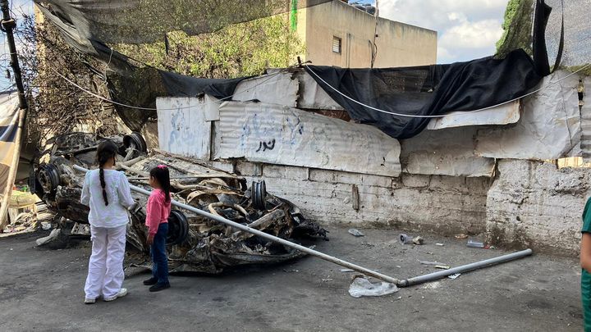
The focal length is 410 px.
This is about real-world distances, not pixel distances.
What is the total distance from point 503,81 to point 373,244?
301 centimetres

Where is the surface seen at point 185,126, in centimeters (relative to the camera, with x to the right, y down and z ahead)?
(-243, -87, 913)

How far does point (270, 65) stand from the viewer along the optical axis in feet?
41.9

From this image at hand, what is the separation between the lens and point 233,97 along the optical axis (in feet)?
27.3

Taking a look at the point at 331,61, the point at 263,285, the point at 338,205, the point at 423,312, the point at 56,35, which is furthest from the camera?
the point at 331,61

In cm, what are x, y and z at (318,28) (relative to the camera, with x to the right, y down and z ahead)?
(86, -528, 1579)

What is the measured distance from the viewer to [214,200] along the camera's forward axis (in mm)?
5789

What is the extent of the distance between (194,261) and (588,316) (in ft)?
12.4

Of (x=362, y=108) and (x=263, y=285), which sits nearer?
(x=263, y=285)

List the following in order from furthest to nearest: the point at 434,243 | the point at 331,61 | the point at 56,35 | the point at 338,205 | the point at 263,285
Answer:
the point at 331,61 > the point at 56,35 > the point at 338,205 > the point at 434,243 > the point at 263,285

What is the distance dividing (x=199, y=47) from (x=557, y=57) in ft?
29.9

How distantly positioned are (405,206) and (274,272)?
9.42ft

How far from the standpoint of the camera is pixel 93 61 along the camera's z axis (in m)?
9.68

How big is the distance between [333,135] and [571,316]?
4525mm

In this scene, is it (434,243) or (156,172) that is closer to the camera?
(156,172)

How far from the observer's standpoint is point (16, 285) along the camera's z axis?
502cm

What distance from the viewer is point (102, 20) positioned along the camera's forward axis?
6.46 m

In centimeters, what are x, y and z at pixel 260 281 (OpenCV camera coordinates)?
(-42, 140, 498)

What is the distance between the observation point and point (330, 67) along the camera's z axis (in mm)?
6953

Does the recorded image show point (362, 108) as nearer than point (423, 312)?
No

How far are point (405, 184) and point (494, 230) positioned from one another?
157 centimetres

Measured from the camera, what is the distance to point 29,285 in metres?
5.02

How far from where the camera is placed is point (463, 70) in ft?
18.7
